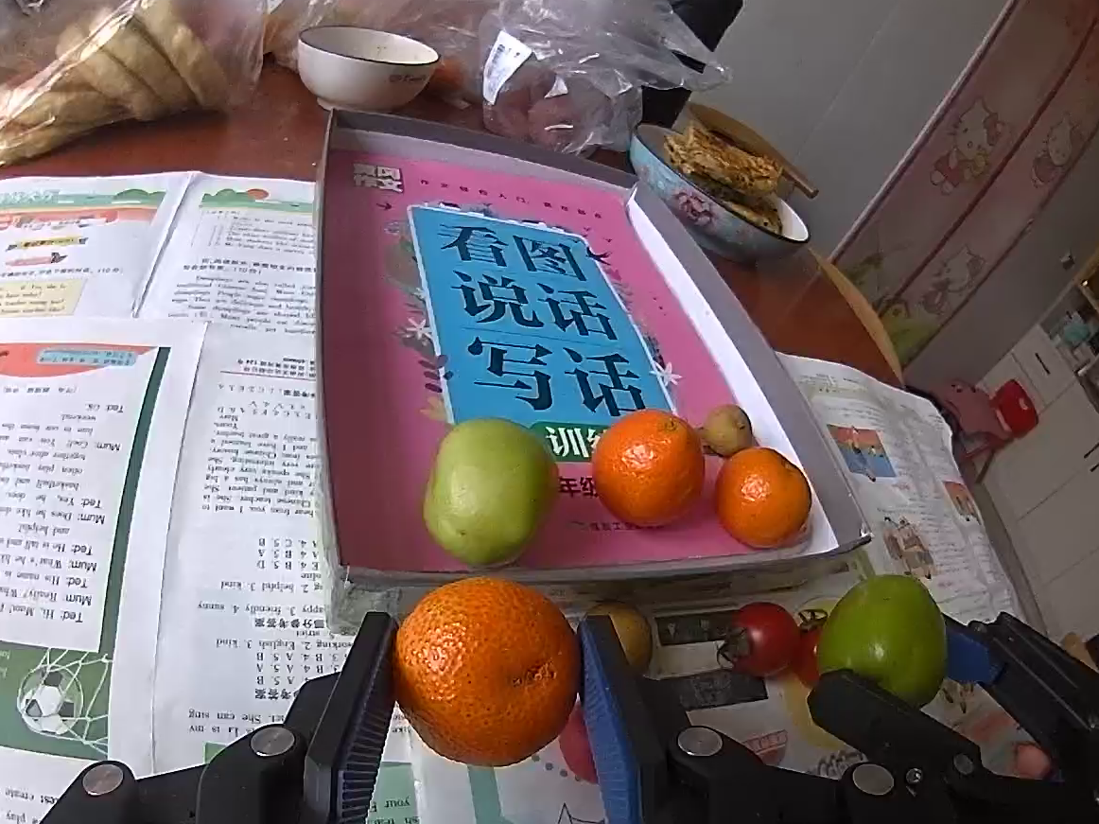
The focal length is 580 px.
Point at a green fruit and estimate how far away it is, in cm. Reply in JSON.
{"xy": [492, 491], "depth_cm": 15.7}
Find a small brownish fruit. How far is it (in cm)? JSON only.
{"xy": [725, 429], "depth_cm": 24.7}
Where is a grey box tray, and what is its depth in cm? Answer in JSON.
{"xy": [752, 363], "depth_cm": 29.2}
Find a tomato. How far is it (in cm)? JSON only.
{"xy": [763, 638], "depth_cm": 19.2}
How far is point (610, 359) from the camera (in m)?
0.274
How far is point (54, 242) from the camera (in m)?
0.216
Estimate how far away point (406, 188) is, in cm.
31.2
